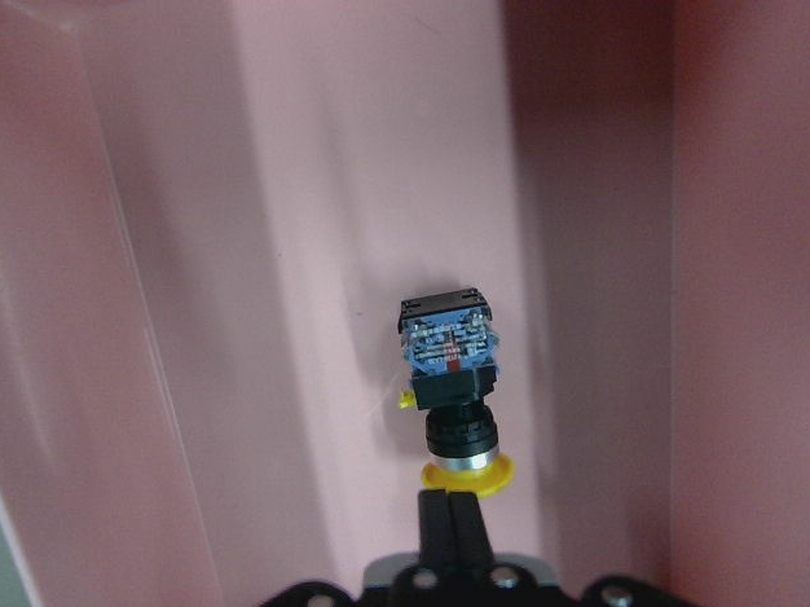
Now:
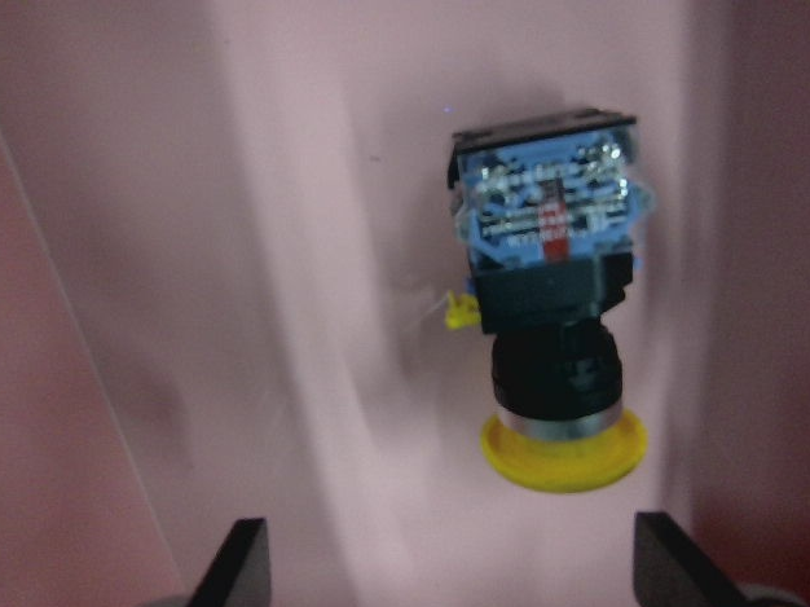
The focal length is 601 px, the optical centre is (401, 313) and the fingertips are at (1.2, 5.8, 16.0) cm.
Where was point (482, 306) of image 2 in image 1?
[417, 395]
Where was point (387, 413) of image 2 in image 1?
[364, 455]
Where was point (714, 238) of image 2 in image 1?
[549, 353]
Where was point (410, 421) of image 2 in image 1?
[379, 459]
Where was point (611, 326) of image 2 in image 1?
[489, 404]
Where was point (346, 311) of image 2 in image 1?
[340, 396]
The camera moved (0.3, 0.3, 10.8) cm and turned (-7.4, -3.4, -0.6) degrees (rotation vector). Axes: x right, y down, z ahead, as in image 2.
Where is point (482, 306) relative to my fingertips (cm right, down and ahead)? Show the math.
In image 1: (417, 395)
Lens distortion: small
Without the rotation = (417, 395) rotated by (7.4, 3.4, 0.6) degrees = (452, 317)
Parallax in x = 452 - 482 = -30 px
Pixels from centre = 452 - 401 = 51 px
Depth = (focal length · move right - pixels from centre · move ahead) / parallax = (601 · 0.3 - 51 · 10.8) / (-30) = (180.3 - 550.8) / (-30) = -370.5 / (-30) = 12.3 cm
Right of the camera = (x - centre x) · depth / focal length = (482 - 401) · 12.3 / 601 = 1.7 cm
Down from the camera = (y - centre y) · depth / focal length = (306 - 313) · 12.3 / 601 = -0.1 cm
Offset = (right, down, depth) - fingertips = (1.7, -0.1, 12.3) - (1.2, 5.8, 16.0) = (0.5, -5.9, -3.7) cm
Would the fingertips close on that exact spot? no
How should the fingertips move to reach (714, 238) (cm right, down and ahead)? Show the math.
In image 1: (549, 353)
Lens distortion: small
Without the rotation = (549, 353) rotated by (7.4, 3.4, 0.6) degrees = (587, 277)
Parallax in x = 587 - 714 = -127 px
Pixels from centre = 587 - 401 = 186 px
Depth = (focal length · move right - pixels from centre · move ahead) / parallax = (601 · 0.3 - 186 · 10.8) / (-127) = (180.3 - 2008.8) / (-127) = -1828.5 / (-127) = 14.4 cm
Right of the camera = (x - centre x) · depth / focal length = (714 - 401) · 14.4 / 601 = 7.5 cm
Down from the camera = (y - centre y) · depth / focal length = (238 - 313) · 14.4 / 601 = -1.8 cm
Offset = (right, down, depth) - fingertips = (7.5, -1.8, 14.4) - (1.2, 5.8, 16.0) = (6.3, -7.6, -1.6) cm
Would the fingertips close on that exact spot? no
